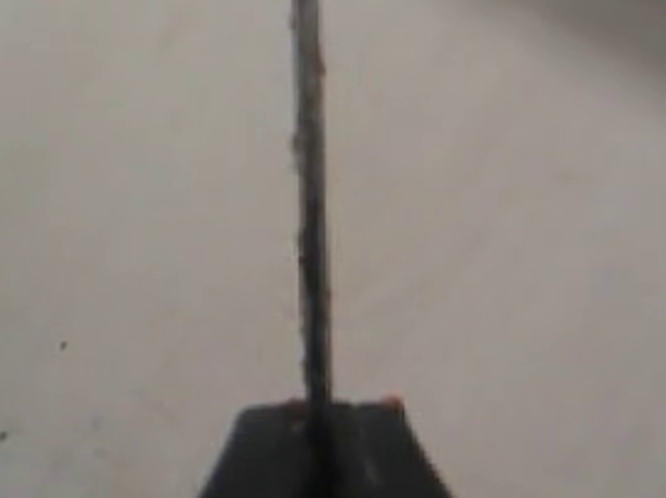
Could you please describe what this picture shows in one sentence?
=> A long, thin, dark rod-like object extends up from a dark block-shaped part at the bottom of the picture, against a pale, slightly speckled surface.
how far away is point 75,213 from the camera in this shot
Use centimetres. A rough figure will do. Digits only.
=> 24
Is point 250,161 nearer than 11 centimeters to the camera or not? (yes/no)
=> no
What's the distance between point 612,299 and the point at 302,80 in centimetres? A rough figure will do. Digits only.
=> 7
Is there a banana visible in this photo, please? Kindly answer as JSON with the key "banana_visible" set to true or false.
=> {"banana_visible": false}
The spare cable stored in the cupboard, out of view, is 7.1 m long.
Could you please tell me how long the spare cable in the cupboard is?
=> The spare cable is 7.1 m long.
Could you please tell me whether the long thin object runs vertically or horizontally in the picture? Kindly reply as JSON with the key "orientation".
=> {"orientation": "vertical"}
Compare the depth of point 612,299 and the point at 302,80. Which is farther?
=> point at 302,80
